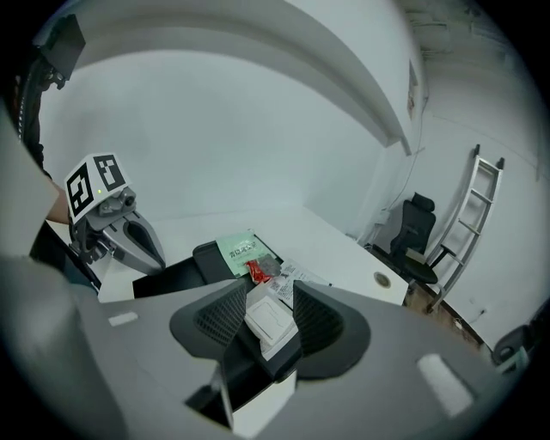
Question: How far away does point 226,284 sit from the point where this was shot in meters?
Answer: 0.085 meters

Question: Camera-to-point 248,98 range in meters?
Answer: 0.343 meters

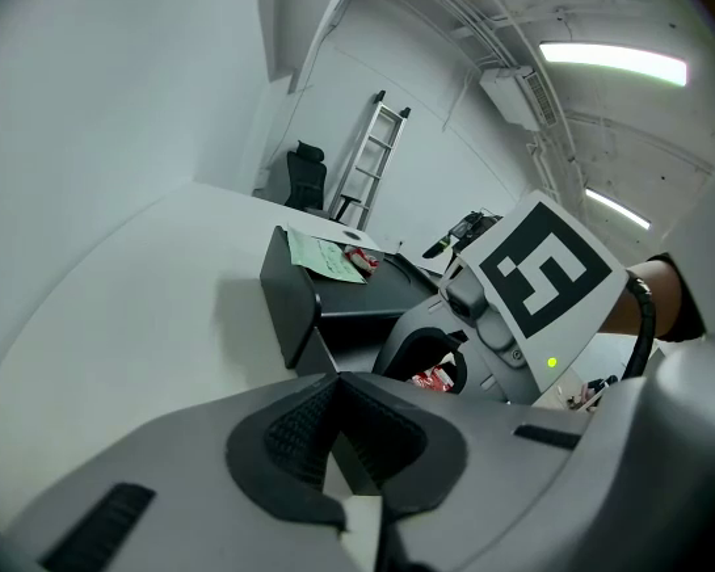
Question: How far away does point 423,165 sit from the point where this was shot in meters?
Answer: 2.372 meters

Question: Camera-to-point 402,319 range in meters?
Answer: 0.180 meters

